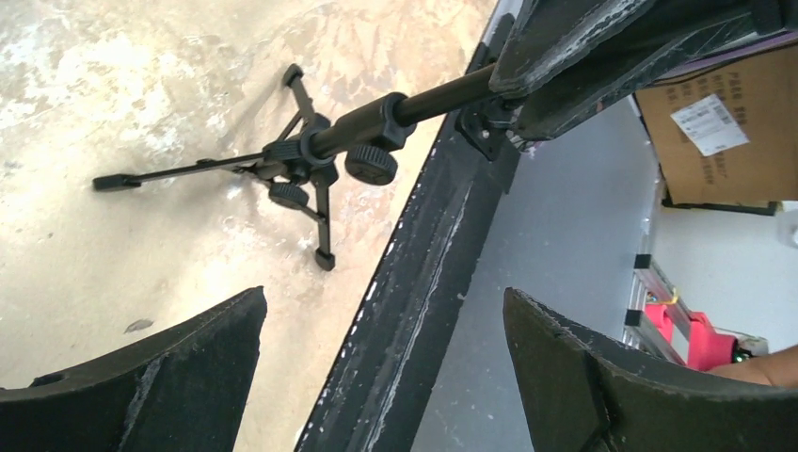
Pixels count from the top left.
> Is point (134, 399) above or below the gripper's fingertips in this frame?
Below.
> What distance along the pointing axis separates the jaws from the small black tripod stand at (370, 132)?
59 mm.
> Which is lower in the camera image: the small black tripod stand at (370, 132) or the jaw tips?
The jaw tips.
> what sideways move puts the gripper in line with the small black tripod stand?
6 mm left.
